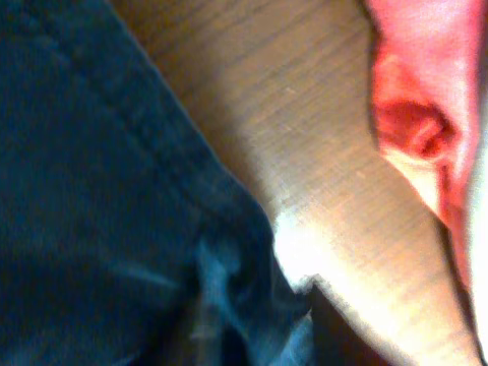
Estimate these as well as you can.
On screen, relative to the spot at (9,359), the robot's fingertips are higher.
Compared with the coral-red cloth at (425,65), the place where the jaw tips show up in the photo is lower.
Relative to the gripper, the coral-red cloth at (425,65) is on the right.
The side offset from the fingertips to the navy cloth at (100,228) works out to 4 centimeters to the left.
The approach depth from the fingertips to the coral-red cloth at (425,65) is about 1 centimeter.
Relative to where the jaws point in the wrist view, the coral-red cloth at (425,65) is 6 centimeters up.
